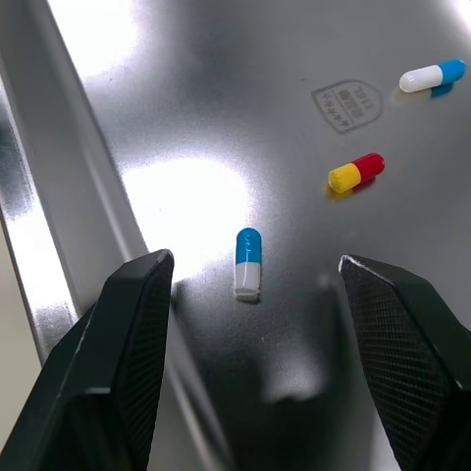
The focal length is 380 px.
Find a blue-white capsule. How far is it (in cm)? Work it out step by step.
Location: (447, 73)
Endpoints: (399, 85), (465, 67)
Span in pixels = √((465 - 399)² + (85 - 67)²) = 68 px
True span ≈ 2.4 cm
Distance = focal length × true span / span in pixels = 380 × 2.4 / 68 = 13.4 cm
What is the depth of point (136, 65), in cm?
14.1
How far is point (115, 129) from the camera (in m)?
0.131
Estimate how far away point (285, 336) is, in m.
0.107
